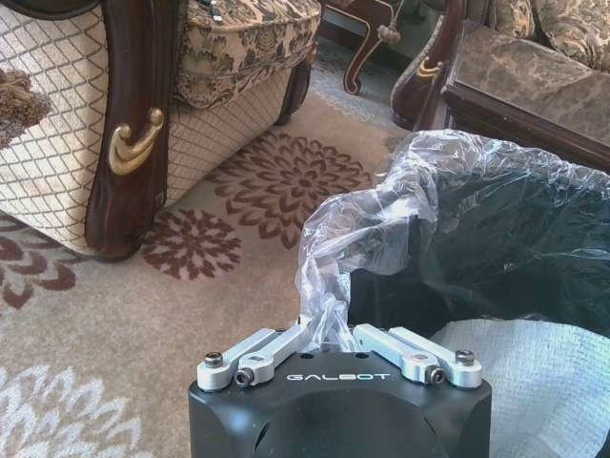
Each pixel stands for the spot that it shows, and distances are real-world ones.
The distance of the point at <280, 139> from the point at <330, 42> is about 137.2 cm.
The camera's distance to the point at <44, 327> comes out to 60.1 cm.
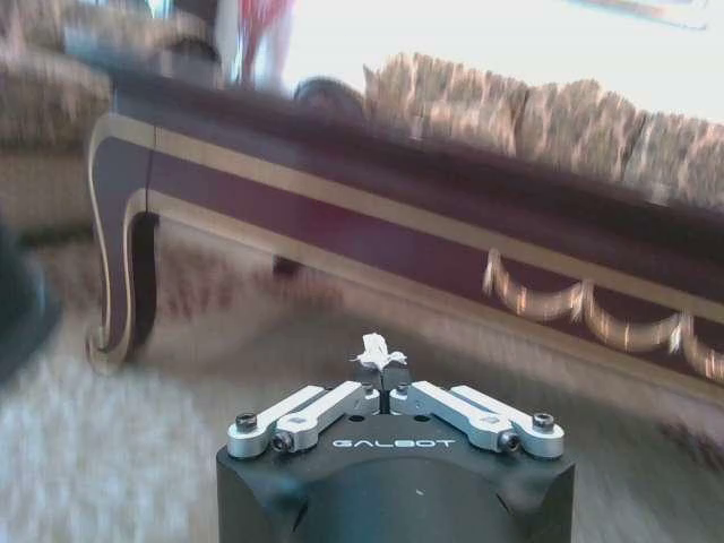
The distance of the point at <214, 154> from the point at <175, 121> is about 6.9 cm.
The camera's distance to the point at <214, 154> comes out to 57.0 cm.
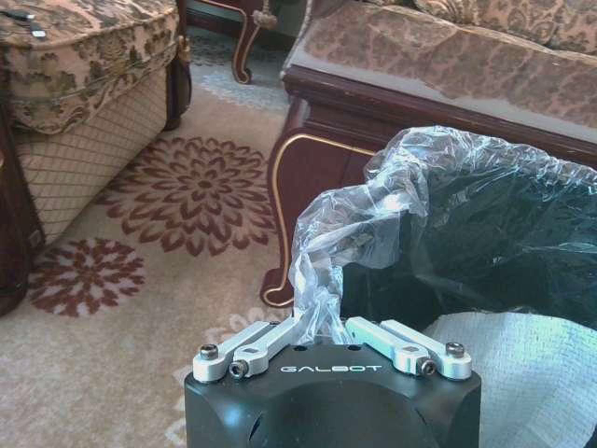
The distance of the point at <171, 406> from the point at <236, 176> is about 69.0 cm.
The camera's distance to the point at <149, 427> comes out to 57.0 cm.
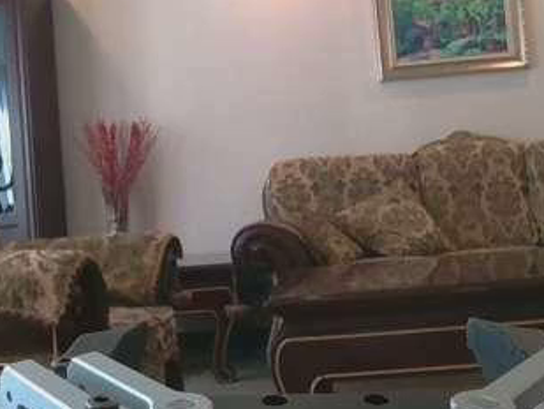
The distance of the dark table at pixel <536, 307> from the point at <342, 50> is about 229.9 cm.
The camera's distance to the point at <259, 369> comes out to 296.2 cm.
